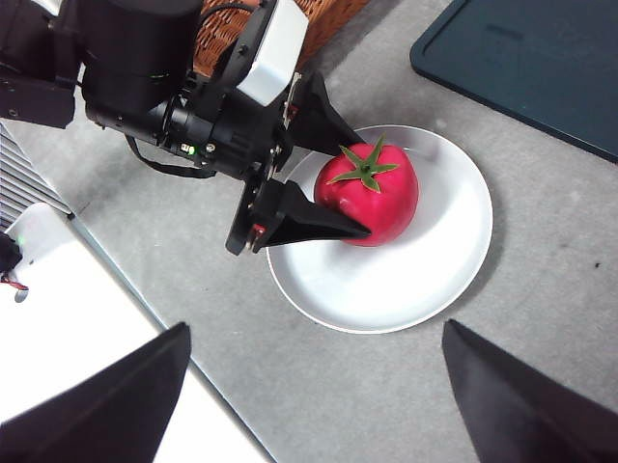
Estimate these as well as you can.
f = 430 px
<question>Which is the more faraway one, point (136, 311) or the plate at pixel (425, 271)?</question>
<answer>Point (136, 311).</answer>
<question>Distance from camera: which is greater, the tomato at pixel (369, 193) or point (538, 35)?</question>
<answer>Point (538, 35).</answer>
<question>Estimate the true distance between point (136, 311) and the tomato at pixel (369, 193). I need it in centimeters.</question>
<answer>26.2 cm.</answer>
<question>By how much does the camera's distance to point (598, 122) exceed its distance to point (85, 404)? I need it in centimeters.</question>
<answer>25.7 cm.</answer>
